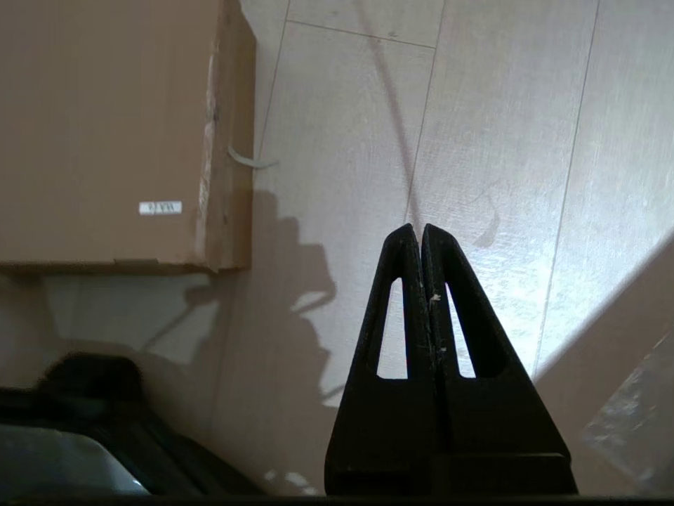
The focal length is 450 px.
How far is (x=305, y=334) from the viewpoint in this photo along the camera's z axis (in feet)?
2.019

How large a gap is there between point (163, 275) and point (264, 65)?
0.310 m

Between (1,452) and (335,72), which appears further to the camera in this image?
(335,72)

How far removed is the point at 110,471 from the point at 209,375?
26.0 centimetres

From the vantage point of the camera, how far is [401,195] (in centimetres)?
60.3

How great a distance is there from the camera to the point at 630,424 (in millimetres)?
582

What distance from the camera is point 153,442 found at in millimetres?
411

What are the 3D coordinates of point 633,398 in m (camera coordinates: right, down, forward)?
(0.409, 0.201, 0.582)

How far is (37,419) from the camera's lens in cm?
37.3

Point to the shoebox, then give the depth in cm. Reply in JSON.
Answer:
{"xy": [71, 126], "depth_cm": 48.9}

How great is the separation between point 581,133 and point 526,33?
155mm

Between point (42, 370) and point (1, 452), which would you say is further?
point (42, 370)

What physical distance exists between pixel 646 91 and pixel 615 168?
0.115 meters

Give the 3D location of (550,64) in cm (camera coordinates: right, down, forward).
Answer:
(29.0, -25.7, 58.8)

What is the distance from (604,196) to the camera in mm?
588

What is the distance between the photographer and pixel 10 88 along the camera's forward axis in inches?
19.67

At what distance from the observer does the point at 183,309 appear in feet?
2.056
